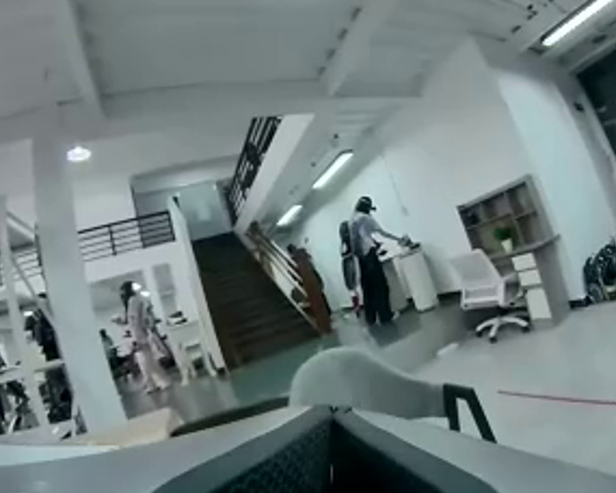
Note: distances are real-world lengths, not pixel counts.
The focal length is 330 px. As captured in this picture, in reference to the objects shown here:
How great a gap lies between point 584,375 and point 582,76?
430.8cm

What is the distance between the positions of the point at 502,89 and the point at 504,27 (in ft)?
2.552

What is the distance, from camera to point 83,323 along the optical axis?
6.121 feet

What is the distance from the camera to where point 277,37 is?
2.163 m

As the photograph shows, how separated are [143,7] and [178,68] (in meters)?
0.609

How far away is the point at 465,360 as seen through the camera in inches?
90.16

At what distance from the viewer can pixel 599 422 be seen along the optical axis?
3.145ft

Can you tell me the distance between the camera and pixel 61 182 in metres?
1.970

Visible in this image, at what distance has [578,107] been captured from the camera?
123.85 inches

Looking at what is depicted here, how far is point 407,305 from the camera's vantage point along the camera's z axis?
158.07 inches

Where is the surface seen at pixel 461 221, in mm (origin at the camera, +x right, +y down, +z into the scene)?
(1552, -252, 3083)

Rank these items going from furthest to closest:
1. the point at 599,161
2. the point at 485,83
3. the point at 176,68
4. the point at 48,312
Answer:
the point at 599,161, the point at 485,83, the point at 176,68, the point at 48,312

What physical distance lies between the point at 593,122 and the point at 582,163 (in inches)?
49.40

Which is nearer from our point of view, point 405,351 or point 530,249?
point 530,249

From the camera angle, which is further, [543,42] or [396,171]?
[396,171]

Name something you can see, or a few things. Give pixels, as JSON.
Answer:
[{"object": "staircase", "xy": [258, 308]}]

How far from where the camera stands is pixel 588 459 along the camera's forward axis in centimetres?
81.8

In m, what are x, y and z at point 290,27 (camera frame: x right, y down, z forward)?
(-0.146, -1.576, 2.086)
